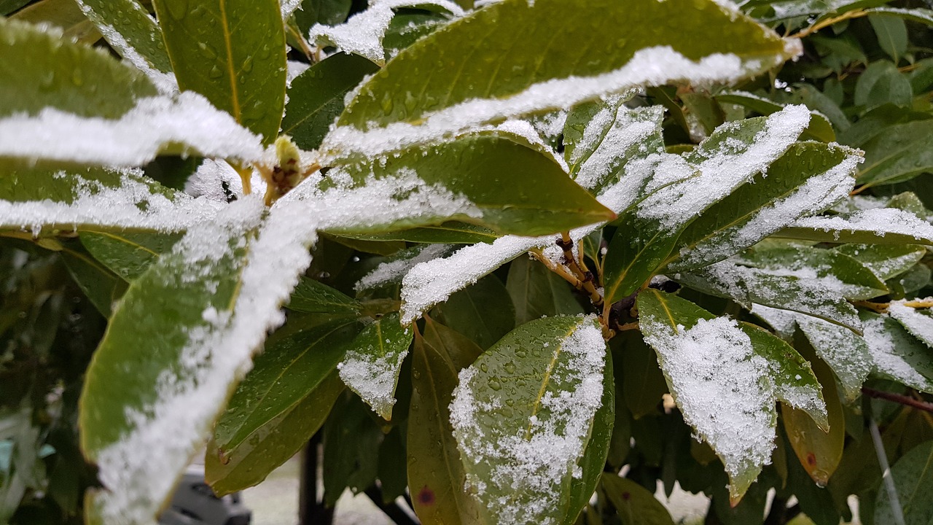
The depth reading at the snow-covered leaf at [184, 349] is 16.6 cm.
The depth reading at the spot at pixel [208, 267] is 19.0 cm.
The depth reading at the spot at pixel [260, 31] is 22.8 cm.
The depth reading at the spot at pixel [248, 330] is 16.8 cm.
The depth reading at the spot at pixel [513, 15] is 20.0 cm.
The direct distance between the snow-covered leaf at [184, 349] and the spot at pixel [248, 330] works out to 1.7 cm.
